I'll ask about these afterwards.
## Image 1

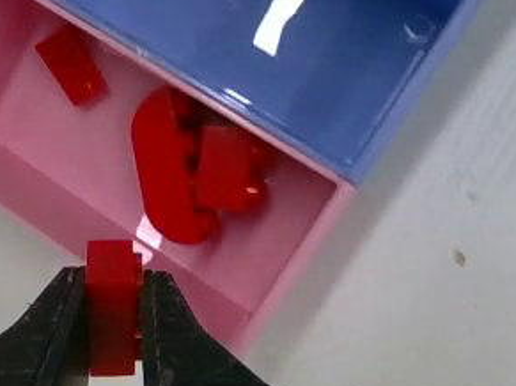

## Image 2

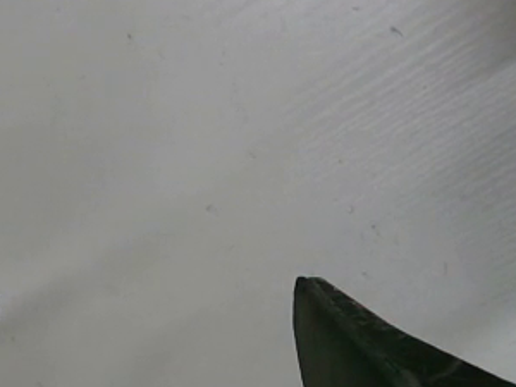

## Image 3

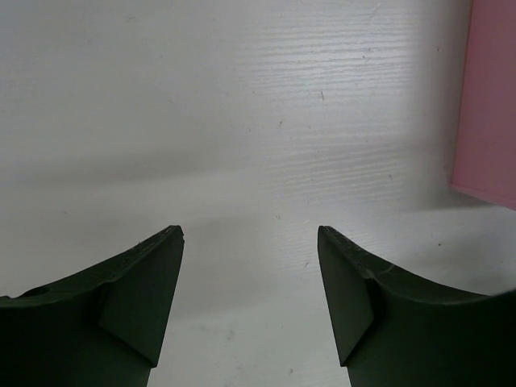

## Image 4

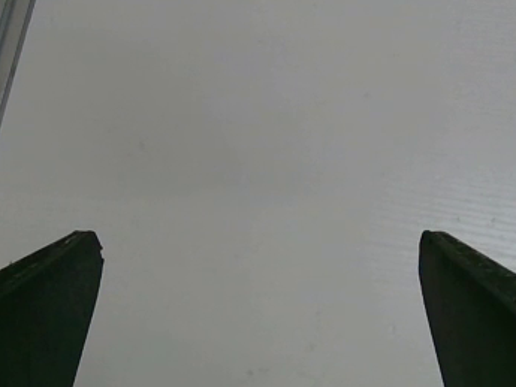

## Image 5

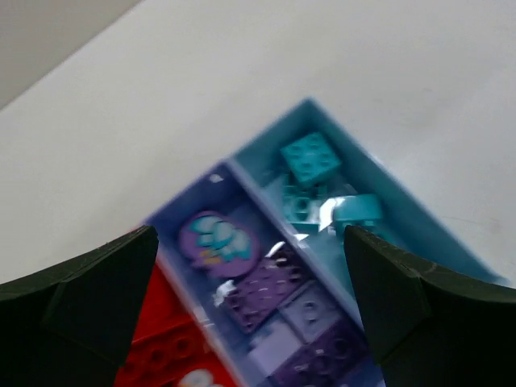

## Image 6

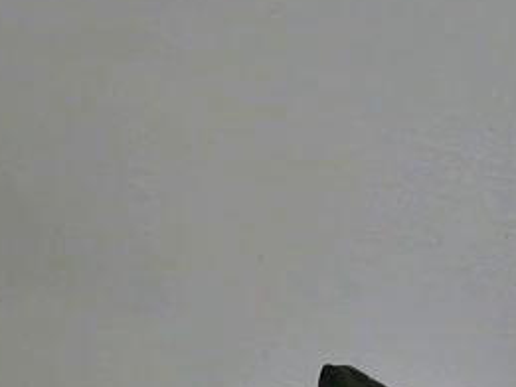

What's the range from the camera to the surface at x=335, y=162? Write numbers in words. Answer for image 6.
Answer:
four hundred seventy-four millimetres
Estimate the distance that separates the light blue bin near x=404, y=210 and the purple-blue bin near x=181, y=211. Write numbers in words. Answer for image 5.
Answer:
one hundred fifty-six millimetres
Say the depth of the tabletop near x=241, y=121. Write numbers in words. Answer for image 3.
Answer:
two hundred eighteen millimetres
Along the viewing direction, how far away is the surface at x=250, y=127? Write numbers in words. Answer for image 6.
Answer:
four hundred seventy-five millimetres
